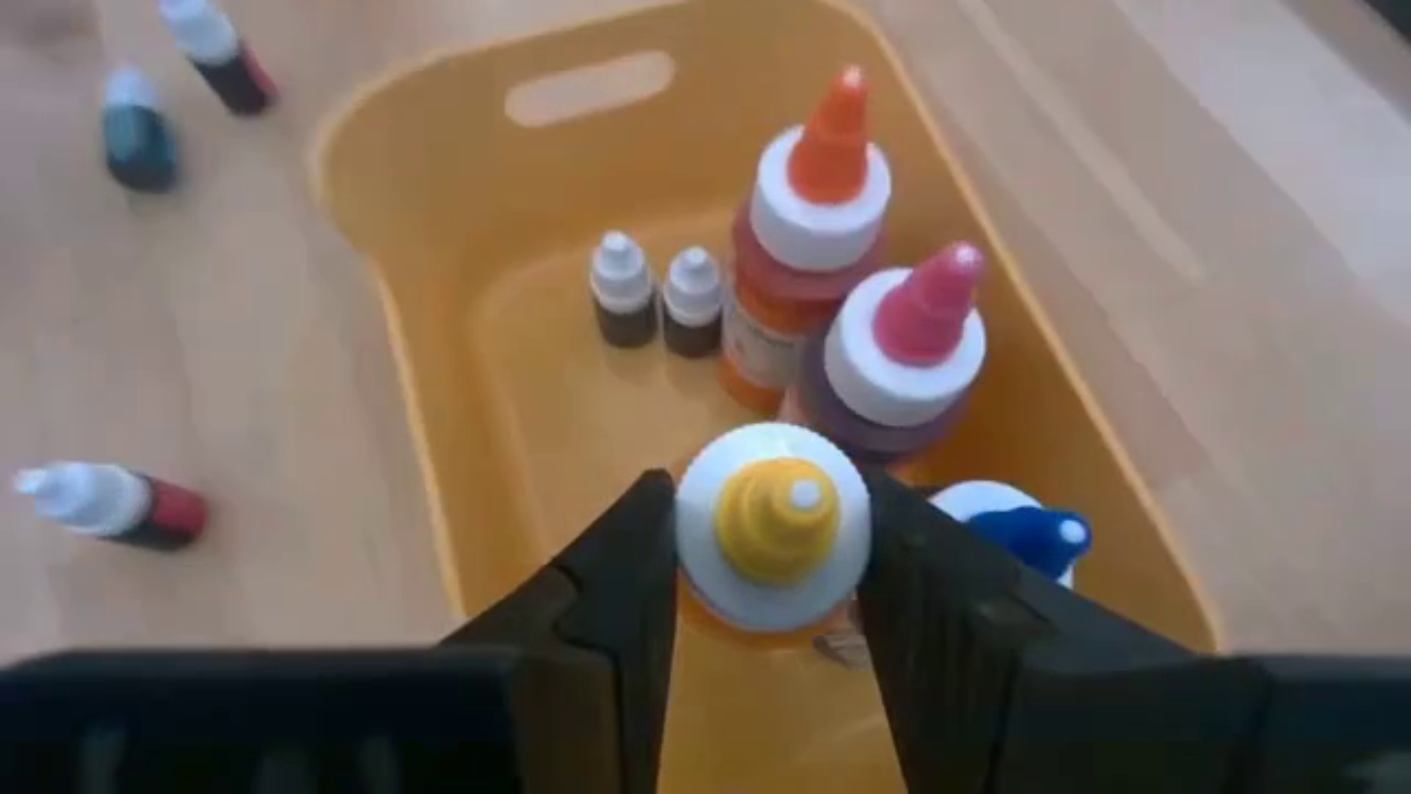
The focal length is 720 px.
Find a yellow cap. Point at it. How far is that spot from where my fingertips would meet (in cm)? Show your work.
Where the fingertips would meet: at (776, 522), depth ~ 10.9 cm
Yellow cap: at (777, 514), depth ~ 8.8 cm
Forward = object depth - fingertip depth = 8.8 - 10.9 = -2.1 cm
Right of the fingertips ~ -0.2 cm
Down from the fingertips ~ -0.4 cm
Total distance = sqrt(forward**2 + right**2 + down**2) = sqrt((-2.1)**2 + (-0.2)**2 + (-0.4)**2) = 2.1 cm
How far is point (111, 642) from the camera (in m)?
0.199
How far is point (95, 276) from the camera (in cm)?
23.9
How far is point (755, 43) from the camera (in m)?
0.197
